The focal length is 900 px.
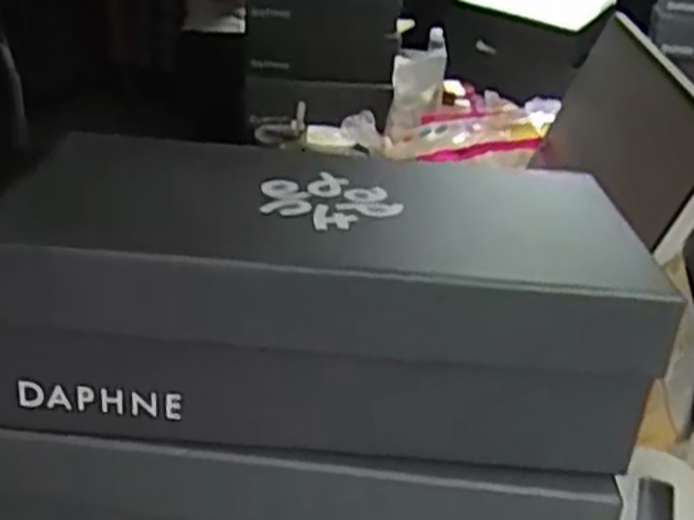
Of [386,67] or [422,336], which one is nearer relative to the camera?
[422,336]

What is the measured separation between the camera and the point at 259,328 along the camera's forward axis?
14.87 inches

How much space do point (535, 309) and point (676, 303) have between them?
59 millimetres

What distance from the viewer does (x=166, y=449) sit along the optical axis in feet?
1.35

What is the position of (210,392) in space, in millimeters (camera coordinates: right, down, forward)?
(-61, 59, 398)

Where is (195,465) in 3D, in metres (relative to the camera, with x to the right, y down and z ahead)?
(-0.070, 0.095, 0.412)

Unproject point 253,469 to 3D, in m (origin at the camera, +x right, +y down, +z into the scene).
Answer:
(-0.043, 0.096, 0.409)

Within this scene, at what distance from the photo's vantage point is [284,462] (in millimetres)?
408

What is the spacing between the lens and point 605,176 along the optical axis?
1538 millimetres

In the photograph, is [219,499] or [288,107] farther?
[288,107]

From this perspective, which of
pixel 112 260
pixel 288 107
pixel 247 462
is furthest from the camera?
pixel 288 107

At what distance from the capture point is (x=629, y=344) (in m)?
0.39

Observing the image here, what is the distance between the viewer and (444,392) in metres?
0.40

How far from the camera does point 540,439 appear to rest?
411 millimetres

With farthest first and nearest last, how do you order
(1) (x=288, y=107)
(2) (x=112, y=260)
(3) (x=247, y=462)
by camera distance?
(1) (x=288, y=107)
(3) (x=247, y=462)
(2) (x=112, y=260)

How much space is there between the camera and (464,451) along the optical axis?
1.354 feet

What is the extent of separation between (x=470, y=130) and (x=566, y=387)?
3.891 feet

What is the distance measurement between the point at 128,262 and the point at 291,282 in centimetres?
6.7

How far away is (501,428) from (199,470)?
5.52 inches

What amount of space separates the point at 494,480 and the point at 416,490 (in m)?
0.04

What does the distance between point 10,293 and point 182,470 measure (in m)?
0.11

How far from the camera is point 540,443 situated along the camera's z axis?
16.22 inches

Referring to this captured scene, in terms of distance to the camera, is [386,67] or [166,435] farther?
[386,67]
